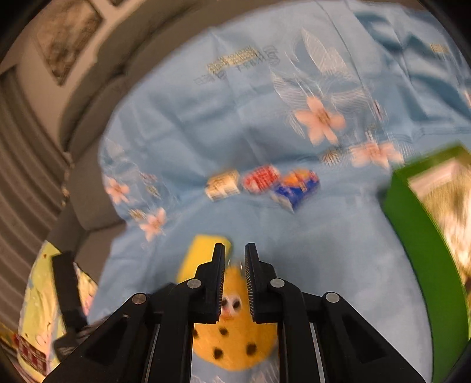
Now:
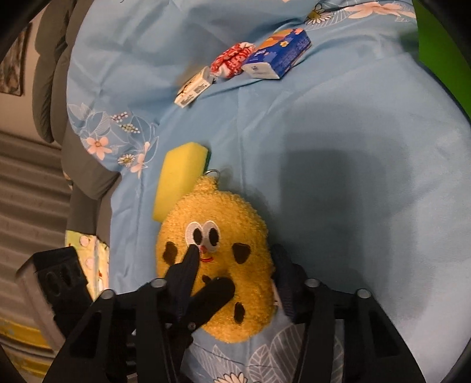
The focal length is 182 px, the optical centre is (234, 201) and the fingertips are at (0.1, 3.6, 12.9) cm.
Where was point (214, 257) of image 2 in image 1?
[235, 319]
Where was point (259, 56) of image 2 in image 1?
[285, 192]
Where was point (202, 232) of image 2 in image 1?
[228, 301]
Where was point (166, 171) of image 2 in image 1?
[197, 251]
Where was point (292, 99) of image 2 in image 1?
[298, 230]
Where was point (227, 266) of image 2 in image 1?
[245, 324]
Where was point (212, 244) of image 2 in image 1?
[235, 310]
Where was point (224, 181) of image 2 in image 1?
[244, 271]
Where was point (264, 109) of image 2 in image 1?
[279, 231]
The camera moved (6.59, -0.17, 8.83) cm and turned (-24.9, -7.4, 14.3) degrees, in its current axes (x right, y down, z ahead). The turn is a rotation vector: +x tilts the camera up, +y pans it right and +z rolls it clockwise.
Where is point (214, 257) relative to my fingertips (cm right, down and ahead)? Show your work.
In image 1: (235, 319)
Lens distortion: too large to triangulate
Estimated depth ≈ 12.3 cm
Right of the camera = (x - centre x) × depth / focal length = (214 - 234) × 12.3 / 182 = -1.4 cm
Down from the camera = (y - centre y) × depth / focal length = (257 - 201) × 12.3 / 182 = 3.8 cm
From the fingertips = (right, down, depth) - fingertips = (-1.4, 3.8, 12.3) - (0.1, 3.6, 12.9) = (-1.5, 0.2, -0.6) cm
Would closing now pinch that exact spot? yes
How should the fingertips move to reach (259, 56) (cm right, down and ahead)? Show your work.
In image 1: (285, 192)
Lens distortion: too large to triangulate
Estimated depth ≈ 13.7 cm
Right of the camera ≈ 2.5 cm
Down from the camera ≈ -14.5 cm
From the fingertips = (right, down, depth) - fingertips = (2.5, -14.5, 13.7) - (0.1, 3.6, 12.9) = (2.4, -18.1, 0.8) cm
Would closing now pinch that exact spot? no
